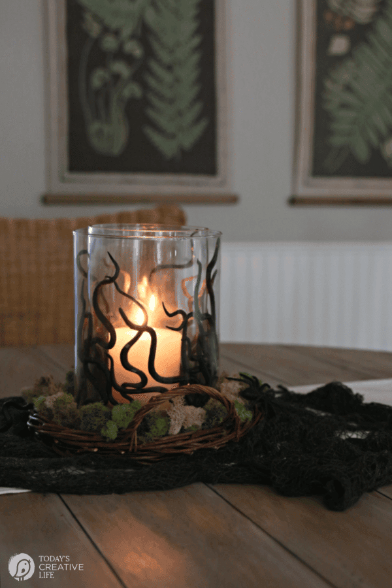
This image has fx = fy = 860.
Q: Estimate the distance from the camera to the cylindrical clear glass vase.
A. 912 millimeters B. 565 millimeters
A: A
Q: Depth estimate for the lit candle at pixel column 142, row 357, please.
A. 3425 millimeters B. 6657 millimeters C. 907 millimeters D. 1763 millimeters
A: C
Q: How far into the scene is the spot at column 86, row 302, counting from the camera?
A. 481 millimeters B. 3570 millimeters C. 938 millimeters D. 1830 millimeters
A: C
